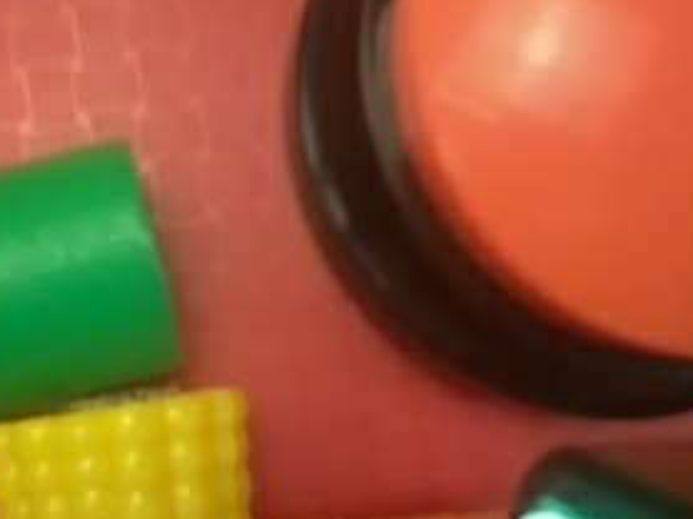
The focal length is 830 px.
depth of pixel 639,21 0.092 m
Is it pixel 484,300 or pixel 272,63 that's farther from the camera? pixel 272,63
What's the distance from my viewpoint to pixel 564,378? 0.107 m
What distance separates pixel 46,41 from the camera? 0.115 m
